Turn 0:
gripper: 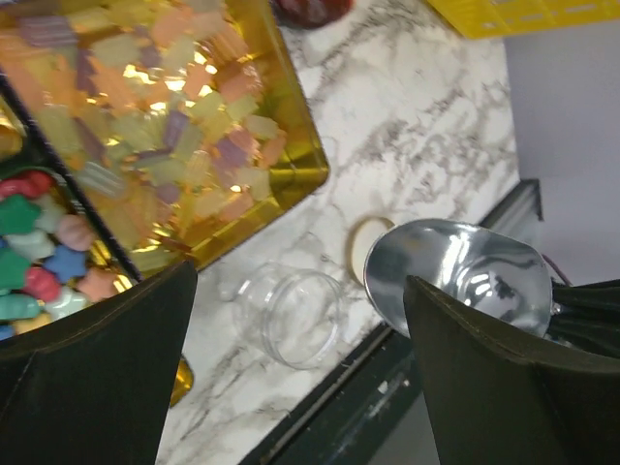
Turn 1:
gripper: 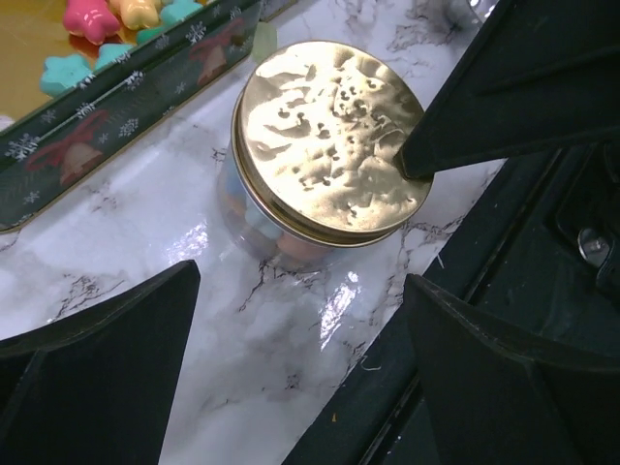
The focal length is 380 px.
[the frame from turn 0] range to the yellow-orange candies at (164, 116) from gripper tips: 7 in.
